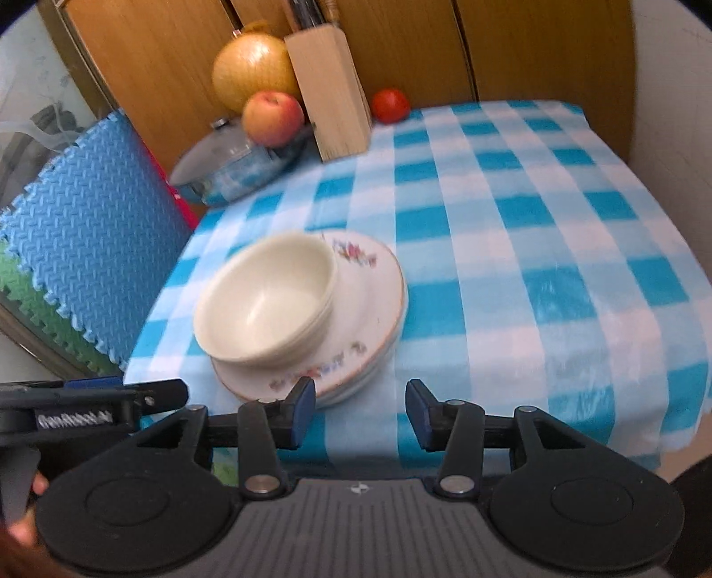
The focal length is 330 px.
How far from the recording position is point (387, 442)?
0.225m

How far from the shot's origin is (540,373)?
0.680 ft

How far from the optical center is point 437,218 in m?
0.331

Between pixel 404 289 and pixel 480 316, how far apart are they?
2.55 inches

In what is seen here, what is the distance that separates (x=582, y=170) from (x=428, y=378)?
1.079 feet

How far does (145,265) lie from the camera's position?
0.754 meters

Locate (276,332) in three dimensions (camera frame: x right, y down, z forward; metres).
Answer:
(-0.062, 0.018, 0.245)

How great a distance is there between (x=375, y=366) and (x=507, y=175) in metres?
0.286

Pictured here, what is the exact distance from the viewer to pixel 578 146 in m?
0.349

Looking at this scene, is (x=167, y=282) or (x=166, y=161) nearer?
(x=167, y=282)

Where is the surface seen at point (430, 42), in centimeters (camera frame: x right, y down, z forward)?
(12.7, -46.6, 43.1)

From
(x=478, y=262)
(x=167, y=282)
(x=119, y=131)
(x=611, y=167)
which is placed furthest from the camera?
(x=119, y=131)

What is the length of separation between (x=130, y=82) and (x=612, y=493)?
2.995 feet

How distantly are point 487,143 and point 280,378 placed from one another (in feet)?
1.349

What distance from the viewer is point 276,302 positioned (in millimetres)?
262

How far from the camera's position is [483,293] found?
25.8cm

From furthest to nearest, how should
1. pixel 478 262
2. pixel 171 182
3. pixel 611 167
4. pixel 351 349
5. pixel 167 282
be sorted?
pixel 171 182, pixel 167 282, pixel 611 167, pixel 478 262, pixel 351 349

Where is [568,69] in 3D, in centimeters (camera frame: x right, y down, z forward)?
(39.1, -44.6, 39.9)

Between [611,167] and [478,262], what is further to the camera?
[611,167]

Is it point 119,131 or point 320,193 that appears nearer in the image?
point 320,193

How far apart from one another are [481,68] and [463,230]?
0.401m

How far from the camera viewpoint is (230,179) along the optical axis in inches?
17.39

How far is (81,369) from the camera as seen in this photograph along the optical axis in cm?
61.9
